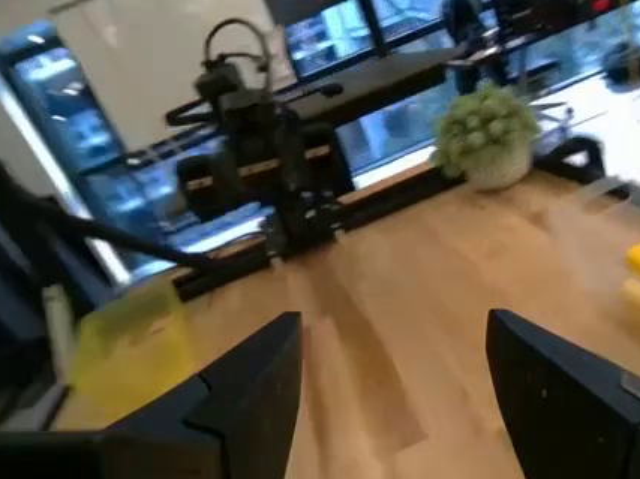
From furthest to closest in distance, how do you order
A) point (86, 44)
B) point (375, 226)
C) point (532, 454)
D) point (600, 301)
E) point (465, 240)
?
point (86, 44) → point (375, 226) → point (465, 240) → point (600, 301) → point (532, 454)

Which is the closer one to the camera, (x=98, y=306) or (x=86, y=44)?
(x=98, y=306)

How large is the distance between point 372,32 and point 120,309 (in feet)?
3.788

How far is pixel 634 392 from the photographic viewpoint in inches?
2.53

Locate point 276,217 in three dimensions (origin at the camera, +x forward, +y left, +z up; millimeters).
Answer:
(804, 69, 35)

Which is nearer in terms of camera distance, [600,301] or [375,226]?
[600,301]

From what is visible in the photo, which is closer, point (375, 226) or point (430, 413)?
point (430, 413)

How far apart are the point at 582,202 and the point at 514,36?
205.5 centimetres

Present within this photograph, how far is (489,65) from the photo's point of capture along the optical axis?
2.330 metres

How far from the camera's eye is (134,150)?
337.7 centimetres

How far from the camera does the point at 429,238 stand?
655mm

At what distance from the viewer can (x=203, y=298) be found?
0.778 metres

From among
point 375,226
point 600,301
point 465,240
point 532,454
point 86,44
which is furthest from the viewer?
point 86,44

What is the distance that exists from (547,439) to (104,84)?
3.585m

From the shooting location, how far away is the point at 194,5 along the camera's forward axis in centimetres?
301.7

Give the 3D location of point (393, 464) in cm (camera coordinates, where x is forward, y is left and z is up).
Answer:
(35.5, -5.5, -16.7)

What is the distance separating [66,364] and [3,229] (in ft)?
0.688

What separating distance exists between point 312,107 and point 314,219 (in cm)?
44.1

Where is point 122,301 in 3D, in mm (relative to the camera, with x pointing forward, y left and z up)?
(713, 280, -89)

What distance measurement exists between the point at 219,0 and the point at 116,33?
68.1 centimetres

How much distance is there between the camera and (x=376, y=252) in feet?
2.244

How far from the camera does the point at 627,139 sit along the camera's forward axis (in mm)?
2687

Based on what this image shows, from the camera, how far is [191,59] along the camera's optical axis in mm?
3127
